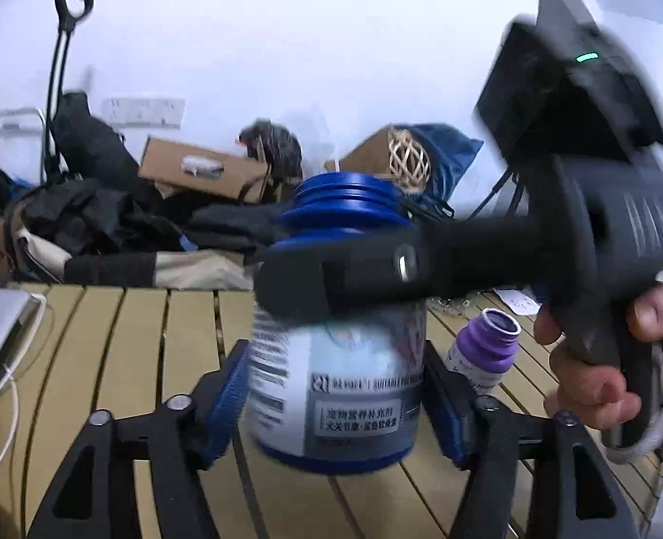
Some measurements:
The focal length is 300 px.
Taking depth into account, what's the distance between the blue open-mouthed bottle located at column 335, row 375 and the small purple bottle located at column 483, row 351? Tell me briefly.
It's about 18.9cm.
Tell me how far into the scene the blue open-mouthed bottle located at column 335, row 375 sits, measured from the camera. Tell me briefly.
Somewhere near 8.0cm.
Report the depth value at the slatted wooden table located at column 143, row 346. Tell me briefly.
I'd estimate 22.9cm.
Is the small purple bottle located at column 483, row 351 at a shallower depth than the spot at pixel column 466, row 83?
yes
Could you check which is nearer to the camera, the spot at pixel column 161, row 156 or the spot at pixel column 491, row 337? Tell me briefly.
the spot at pixel column 491, row 337
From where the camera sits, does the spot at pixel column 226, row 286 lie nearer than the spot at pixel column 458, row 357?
no
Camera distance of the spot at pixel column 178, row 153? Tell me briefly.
About 39.3cm from the camera.
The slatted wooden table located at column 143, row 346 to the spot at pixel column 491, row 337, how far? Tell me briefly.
Best guess: 31.0cm.
